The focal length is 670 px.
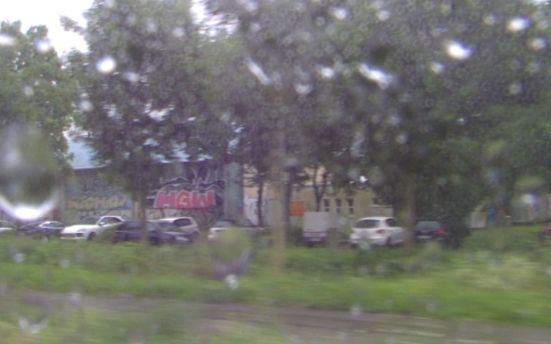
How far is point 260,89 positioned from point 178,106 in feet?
34.4

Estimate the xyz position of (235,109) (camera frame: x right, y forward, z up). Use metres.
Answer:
(-0.75, 12.17, 1.07)

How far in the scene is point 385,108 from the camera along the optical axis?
19750mm

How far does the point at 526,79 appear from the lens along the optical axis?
1906 centimetres

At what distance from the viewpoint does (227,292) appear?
11936 millimetres

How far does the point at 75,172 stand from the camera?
4440 cm

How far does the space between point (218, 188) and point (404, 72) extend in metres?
28.4

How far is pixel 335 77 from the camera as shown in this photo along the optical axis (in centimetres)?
1281

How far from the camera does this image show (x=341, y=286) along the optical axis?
11.3 m

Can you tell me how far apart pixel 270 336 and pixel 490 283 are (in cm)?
590

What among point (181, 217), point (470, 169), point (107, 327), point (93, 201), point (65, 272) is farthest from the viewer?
point (93, 201)

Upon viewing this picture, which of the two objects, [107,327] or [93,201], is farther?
[93,201]

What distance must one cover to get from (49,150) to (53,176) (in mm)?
1721

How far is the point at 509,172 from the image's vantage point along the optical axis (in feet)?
114

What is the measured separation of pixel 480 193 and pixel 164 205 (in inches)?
850

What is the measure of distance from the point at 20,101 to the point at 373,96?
31.1 ft

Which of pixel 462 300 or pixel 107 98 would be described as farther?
pixel 107 98

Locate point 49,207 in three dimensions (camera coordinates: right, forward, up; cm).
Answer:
(-1805, 5236, -272)

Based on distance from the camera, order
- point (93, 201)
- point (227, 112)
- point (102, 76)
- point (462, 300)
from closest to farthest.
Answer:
point (462, 300)
point (227, 112)
point (102, 76)
point (93, 201)

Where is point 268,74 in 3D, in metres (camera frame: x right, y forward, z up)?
(-0.16, 12.54, 1.71)

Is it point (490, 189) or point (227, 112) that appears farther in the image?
point (490, 189)

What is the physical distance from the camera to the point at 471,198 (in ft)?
114

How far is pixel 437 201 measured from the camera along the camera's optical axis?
114 ft
